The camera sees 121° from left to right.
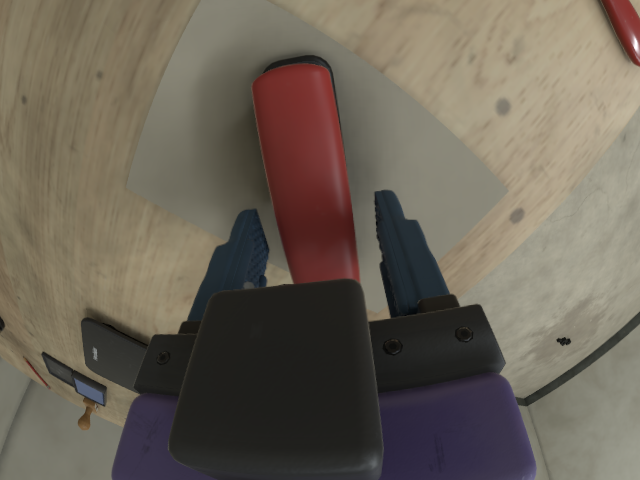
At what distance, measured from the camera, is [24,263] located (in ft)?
0.75

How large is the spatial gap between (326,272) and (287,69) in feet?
0.31

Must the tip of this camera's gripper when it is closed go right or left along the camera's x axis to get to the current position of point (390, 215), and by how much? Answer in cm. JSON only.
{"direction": "right", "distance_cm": 3.1}

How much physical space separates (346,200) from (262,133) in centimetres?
4.6

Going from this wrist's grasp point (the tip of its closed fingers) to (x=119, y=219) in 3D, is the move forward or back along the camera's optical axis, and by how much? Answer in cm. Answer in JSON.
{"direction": "forward", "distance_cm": 4.0}

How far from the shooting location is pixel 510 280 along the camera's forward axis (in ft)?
4.96

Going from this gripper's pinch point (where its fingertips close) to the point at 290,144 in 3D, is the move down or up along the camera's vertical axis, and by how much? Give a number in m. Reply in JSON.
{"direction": "up", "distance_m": 0.029}

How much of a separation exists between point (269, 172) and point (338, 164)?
0.096 ft

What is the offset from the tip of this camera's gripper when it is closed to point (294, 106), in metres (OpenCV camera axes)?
(-0.009, -0.043, -0.047)

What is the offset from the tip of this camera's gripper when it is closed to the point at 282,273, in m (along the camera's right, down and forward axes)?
(-0.028, 0.035, 0.071)

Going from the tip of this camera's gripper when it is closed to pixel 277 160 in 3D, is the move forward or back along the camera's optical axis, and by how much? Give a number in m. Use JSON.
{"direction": "back", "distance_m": 0.037}

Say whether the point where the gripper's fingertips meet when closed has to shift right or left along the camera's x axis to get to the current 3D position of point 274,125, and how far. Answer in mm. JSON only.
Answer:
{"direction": "left", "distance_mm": 18}

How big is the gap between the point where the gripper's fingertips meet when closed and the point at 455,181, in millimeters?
95

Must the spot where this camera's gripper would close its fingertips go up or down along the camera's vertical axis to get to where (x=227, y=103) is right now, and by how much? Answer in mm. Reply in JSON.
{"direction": "up", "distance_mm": 66}

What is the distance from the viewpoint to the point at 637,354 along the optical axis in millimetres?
1763

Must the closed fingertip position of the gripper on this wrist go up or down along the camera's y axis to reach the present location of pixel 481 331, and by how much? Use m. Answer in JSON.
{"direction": "down", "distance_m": 0.032}

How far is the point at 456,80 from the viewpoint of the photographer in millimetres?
143

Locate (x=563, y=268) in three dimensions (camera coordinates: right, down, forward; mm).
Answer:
(1537, 180, 1469)

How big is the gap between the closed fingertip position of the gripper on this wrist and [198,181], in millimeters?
84

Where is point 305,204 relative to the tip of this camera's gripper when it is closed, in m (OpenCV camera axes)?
(-0.005, -0.006, -0.030)
